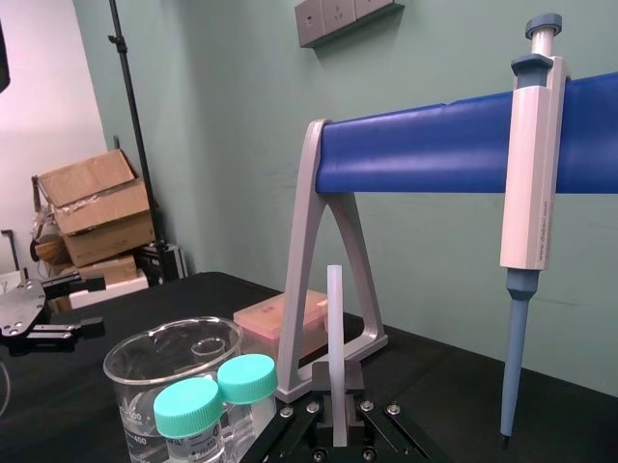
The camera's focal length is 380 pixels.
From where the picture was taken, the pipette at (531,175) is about 20.7 cm away.
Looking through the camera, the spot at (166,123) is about 160.7 cm away.
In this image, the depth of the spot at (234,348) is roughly 25.3 cm.
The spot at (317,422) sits 14.3 cm from the camera.
